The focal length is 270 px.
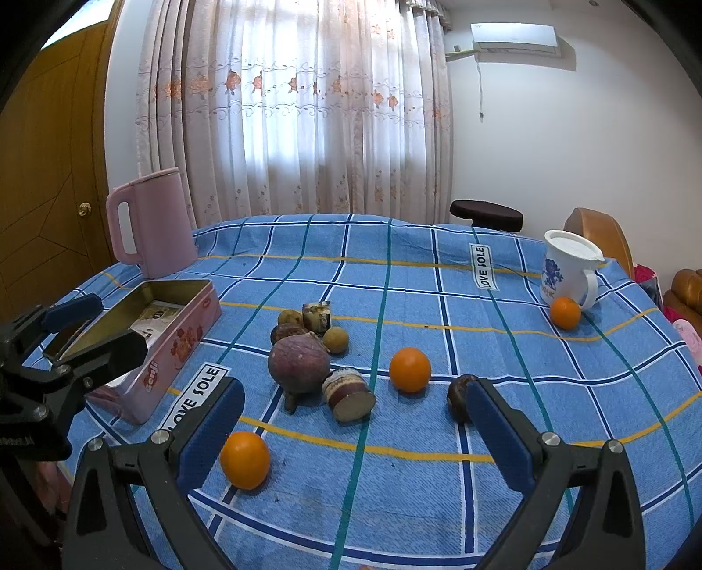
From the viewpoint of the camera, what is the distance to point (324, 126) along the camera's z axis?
1.27 metres

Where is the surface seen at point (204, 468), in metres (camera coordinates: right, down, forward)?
(-0.048, 0.054, 0.065)

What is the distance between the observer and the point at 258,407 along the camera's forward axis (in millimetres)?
204

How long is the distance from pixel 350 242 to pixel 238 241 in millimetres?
242

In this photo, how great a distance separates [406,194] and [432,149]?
491 millimetres

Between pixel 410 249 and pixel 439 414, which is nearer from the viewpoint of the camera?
pixel 439 414

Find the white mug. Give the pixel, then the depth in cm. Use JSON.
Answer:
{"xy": [568, 272], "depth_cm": 27.9}

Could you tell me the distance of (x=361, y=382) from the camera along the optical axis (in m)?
0.19

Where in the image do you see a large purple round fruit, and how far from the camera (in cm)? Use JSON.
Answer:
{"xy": [299, 363], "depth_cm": 19.5}

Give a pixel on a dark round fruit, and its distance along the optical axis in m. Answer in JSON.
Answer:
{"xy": [457, 393], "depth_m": 0.187}

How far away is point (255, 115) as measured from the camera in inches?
38.67

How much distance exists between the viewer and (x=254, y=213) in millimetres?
1198

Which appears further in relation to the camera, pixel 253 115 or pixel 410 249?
pixel 253 115

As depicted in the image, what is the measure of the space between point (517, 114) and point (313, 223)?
7.848ft

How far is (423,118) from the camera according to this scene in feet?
5.68

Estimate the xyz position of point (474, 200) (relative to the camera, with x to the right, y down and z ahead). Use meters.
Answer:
(1.070, -0.900, 2.101)

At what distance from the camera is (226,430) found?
0.09 meters

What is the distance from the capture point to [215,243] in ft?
1.78

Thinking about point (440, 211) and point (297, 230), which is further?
point (440, 211)

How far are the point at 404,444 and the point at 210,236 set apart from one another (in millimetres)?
588
